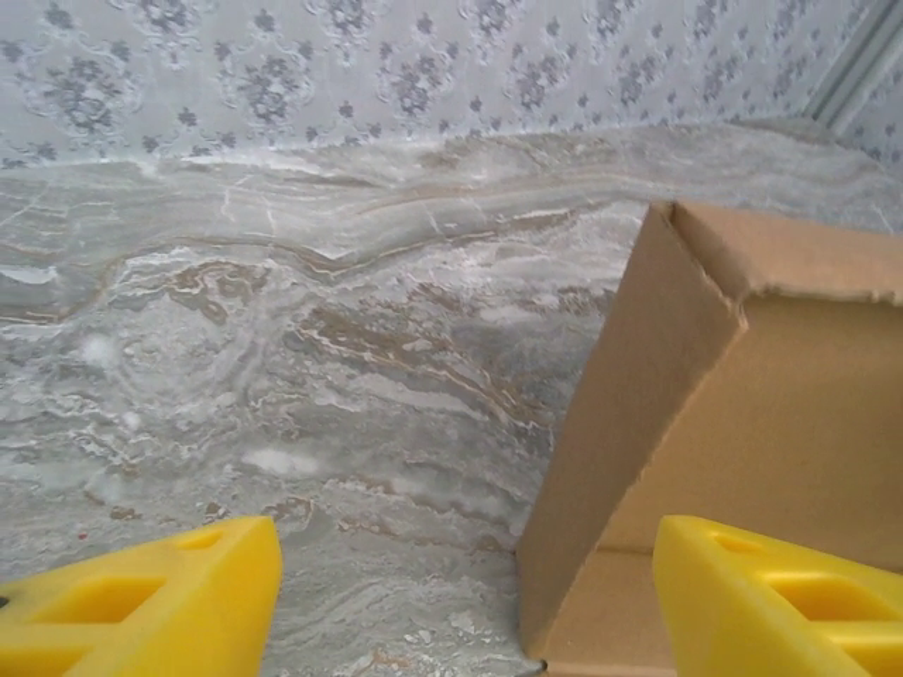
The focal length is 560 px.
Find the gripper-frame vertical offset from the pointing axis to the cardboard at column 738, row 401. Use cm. up 0.7 centimetres
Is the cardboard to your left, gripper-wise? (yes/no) no
